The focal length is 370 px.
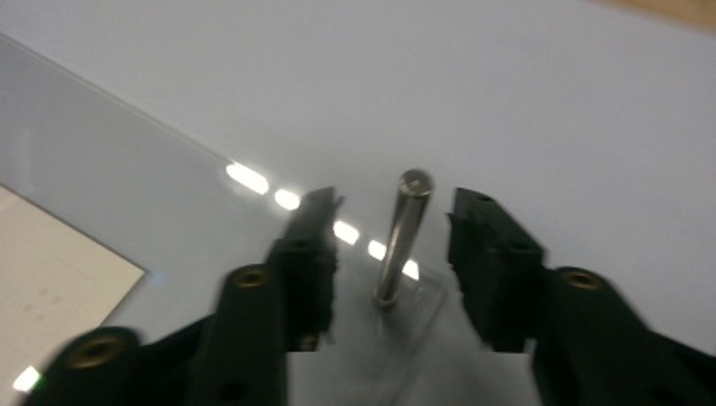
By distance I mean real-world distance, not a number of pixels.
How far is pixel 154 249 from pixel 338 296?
7.2cm

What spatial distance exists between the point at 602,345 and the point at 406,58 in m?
0.171

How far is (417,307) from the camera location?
4.95 inches

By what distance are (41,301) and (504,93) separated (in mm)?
209

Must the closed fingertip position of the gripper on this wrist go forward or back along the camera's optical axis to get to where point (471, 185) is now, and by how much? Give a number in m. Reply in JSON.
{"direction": "forward", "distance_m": 0.040}

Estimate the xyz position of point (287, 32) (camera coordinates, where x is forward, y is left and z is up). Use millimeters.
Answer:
(206, 39, 95)

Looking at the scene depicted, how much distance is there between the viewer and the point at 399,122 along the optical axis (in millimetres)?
170

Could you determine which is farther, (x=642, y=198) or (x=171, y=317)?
(x=642, y=198)

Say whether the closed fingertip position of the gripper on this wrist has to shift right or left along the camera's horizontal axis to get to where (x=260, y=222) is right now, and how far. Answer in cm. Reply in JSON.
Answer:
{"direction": "left", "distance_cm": 4.6}

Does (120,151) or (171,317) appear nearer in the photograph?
(171,317)

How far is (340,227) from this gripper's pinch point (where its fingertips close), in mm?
33

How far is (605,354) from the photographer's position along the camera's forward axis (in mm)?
53

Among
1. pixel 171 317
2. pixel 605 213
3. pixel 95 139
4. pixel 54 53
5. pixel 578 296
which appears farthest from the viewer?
pixel 54 53

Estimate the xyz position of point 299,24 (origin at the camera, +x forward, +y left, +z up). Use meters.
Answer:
(0.209, 0.033, 0.102)

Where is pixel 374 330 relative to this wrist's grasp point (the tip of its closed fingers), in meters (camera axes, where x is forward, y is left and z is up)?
(0.009, 0.003, -0.036)

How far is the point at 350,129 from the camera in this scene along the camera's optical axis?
168mm

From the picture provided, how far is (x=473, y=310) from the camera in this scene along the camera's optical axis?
0.081 metres

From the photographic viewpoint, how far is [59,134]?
0.546ft

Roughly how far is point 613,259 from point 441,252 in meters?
0.064

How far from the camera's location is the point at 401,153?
161mm

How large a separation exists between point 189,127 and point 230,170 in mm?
34

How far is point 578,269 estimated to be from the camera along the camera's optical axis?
7.2 cm

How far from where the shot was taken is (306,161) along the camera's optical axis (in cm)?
15.8

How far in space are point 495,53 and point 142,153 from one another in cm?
18.2

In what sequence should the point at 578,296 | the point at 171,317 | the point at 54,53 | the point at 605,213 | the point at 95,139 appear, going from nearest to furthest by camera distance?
the point at 578,296 < the point at 171,317 < the point at 605,213 < the point at 95,139 < the point at 54,53

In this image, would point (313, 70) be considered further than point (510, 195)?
Yes

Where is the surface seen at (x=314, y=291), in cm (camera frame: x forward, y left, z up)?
(7.3, 0.8, -1.8)
